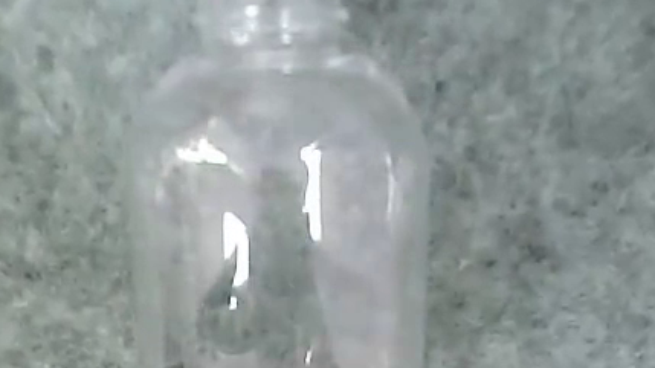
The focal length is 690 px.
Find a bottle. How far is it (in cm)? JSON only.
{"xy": [281, 164], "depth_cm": 10.5}
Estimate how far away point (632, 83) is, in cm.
10.9
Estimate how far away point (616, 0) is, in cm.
10.4
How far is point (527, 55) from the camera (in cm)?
10.7
